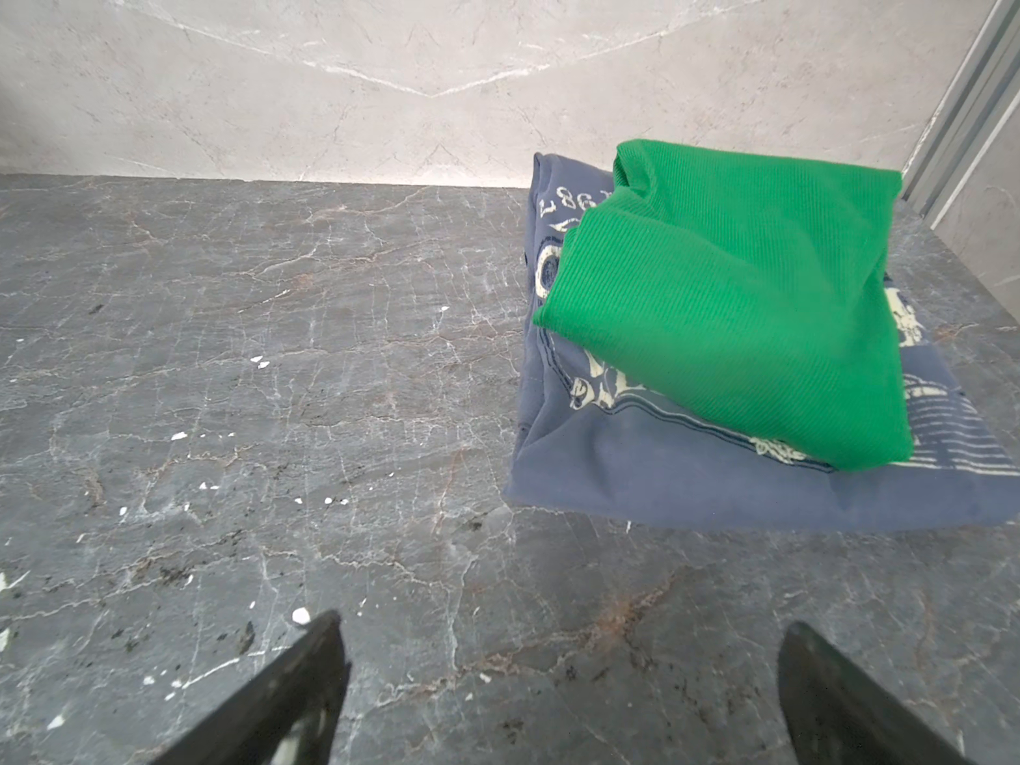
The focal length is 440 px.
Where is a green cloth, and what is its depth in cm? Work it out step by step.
Location: (719, 291)
Edge pixels: (555, 281), (894, 322)
Size in the image = √((894 − 555)² + (322 − 281)²) = 341 px
True size ≈ 14.2 cm
Depth = focal length × true size / size in the image = 440 × 14.2 / 341 = 18.3 cm
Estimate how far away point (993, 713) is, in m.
0.150
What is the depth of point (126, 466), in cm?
20.5
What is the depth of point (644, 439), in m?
0.177
